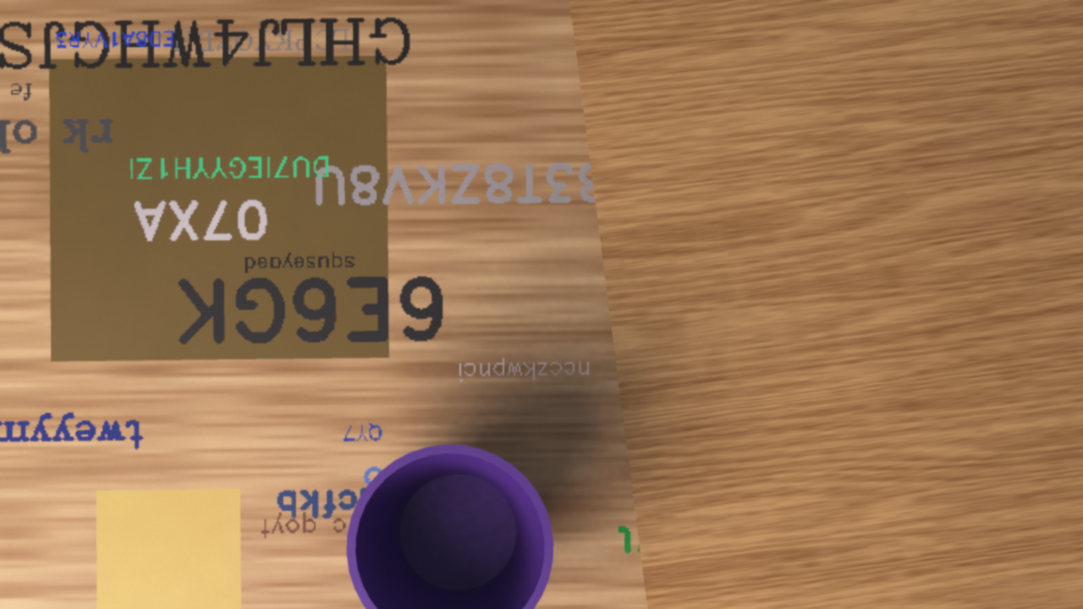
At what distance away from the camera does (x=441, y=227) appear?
86.1cm

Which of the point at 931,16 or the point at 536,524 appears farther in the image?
the point at 931,16

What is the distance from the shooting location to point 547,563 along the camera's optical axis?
77.9cm

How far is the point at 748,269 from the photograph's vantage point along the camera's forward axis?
0.86m

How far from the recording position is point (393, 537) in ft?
2.76

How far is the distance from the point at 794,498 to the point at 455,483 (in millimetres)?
125

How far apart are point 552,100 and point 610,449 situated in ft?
0.43

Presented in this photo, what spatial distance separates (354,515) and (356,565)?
17 millimetres

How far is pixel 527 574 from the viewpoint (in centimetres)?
80.4

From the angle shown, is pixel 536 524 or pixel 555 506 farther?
pixel 555 506

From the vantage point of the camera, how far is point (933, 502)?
33.76 inches

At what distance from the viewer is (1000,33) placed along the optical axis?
86.2 centimetres

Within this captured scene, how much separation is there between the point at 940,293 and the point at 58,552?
33.8cm

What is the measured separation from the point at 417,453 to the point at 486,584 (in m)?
0.09

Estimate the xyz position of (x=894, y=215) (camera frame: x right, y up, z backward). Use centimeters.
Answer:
(13.0, 3.3, -86.0)

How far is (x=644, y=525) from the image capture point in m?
0.86

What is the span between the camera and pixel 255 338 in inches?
33.85

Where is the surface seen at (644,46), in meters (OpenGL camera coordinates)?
(0.038, 0.095, -0.862)

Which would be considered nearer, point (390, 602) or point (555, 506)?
point (390, 602)

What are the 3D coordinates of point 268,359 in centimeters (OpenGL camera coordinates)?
(-10.0, -2.0, -86.0)

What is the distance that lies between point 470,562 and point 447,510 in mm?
21
